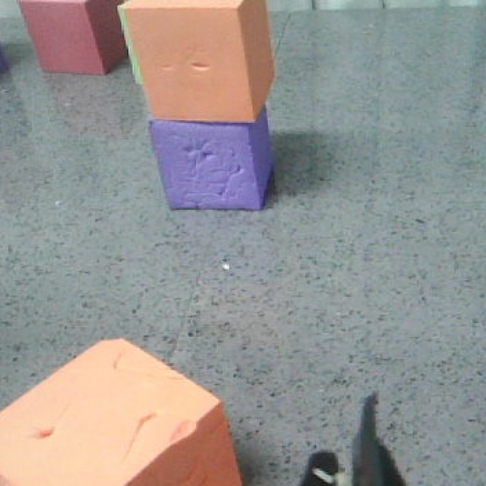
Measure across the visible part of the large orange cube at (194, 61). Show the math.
Real size ≈ 7.7 cm
Opposite edges: (137, 61), (272, 61)
Apparent size = 272 - 137 = 135 px
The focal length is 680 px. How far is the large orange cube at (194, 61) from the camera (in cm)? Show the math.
Depth = focal length * real size / apparent size = 680 * 7.7 / 135 = 38.8 cm
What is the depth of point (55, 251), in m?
0.403
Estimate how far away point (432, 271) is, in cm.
37.5
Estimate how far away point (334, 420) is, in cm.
30.2
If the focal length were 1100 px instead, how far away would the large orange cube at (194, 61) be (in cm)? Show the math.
Depth = focal length * real size / apparent size = 1100 * 7.7 / 135 = 62.7 cm
